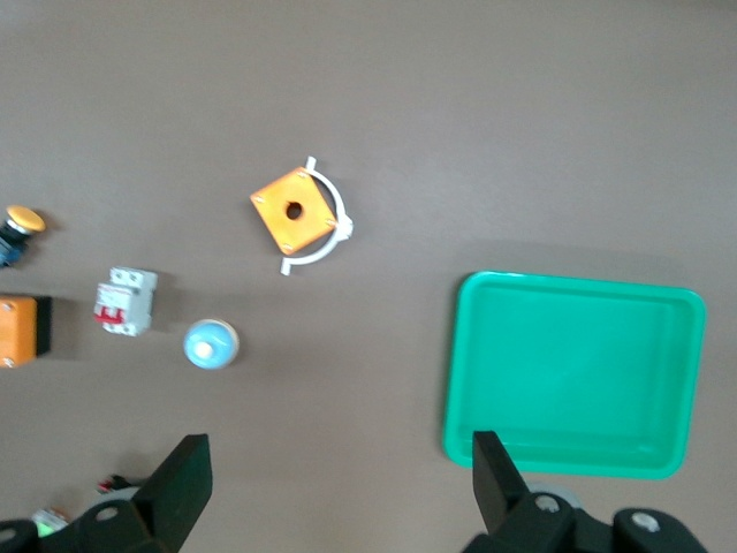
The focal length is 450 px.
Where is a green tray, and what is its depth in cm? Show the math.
Position in the image: (577, 368)
Edges: (451, 366), (694, 388)
Apparent size = √((694 − 451)² + (388 − 366)²) = 244 px
Actual size ≈ 32.8 cm
Depth = focal length × actual size ÷ apparent size = 450 × 32.8 ÷ 244 = 60.5 cm
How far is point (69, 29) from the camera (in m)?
0.55
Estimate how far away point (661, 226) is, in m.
0.60
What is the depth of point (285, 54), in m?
0.56
